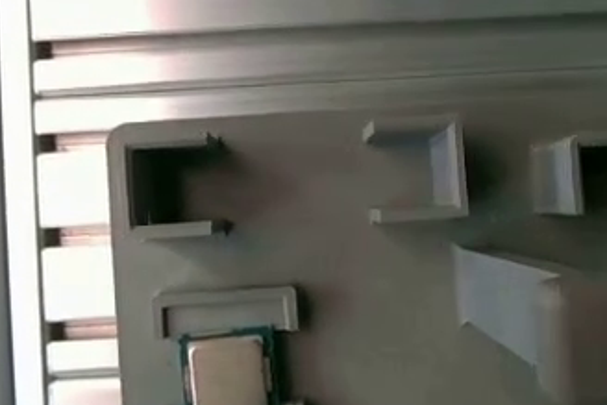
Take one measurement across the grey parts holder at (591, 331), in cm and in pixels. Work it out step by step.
Actual size ≈ 3.0 cm
Edge pixels: (547, 394), (570, 270)
Size in pixels = √((570 − 547)² + (394 − 270)²) = 126 px
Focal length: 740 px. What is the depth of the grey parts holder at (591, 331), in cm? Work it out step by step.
Depth = focal length × actual size / size in pixels = 740 × 3.0 / 126 = 17.6 cm
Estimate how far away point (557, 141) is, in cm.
28.4
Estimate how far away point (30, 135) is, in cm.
31.2
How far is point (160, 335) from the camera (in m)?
0.291
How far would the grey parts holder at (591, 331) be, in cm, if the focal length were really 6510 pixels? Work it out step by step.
Depth = focal length × actual size / size in pixels = 6510 × 3.0 / 126 = 155.0 cm
